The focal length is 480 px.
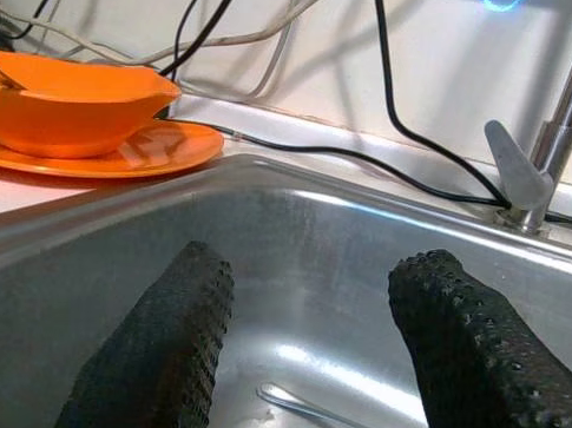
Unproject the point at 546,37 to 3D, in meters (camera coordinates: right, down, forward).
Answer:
(0.222, -0.151, 0.408)

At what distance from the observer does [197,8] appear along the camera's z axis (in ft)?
1.78

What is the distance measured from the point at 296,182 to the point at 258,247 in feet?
0.22

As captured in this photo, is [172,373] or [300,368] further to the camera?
[300,368]

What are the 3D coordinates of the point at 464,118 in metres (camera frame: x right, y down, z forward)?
(0.170, -0.091, 0.456)

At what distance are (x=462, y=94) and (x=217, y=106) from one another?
27.0 centimetres

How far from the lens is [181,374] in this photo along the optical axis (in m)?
0.07

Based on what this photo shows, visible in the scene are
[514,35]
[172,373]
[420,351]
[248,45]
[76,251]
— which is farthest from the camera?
[248,45]

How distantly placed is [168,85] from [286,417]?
1.022 feet

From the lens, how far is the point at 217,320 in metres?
0.09

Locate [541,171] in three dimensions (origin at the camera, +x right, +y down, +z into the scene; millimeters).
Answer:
(200, -33, 370)

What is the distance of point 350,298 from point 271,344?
91mm

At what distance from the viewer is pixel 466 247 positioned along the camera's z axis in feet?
1.24

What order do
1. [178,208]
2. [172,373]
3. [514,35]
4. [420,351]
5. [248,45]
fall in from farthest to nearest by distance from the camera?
1. [248,45]
2. [514,35]
3. [178,208]
4. [420,351]
5. [172,373]

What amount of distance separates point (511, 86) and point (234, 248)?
0.949 ft

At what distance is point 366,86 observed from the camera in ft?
1.61

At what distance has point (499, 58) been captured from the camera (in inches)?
16.86

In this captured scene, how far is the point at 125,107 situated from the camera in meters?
0.34

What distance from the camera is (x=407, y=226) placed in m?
0.39

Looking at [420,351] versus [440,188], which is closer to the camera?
[420,351]

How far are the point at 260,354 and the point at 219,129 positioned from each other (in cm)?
25.1

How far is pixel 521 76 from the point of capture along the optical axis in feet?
1.39

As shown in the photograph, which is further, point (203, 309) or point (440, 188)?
point (440, 188)
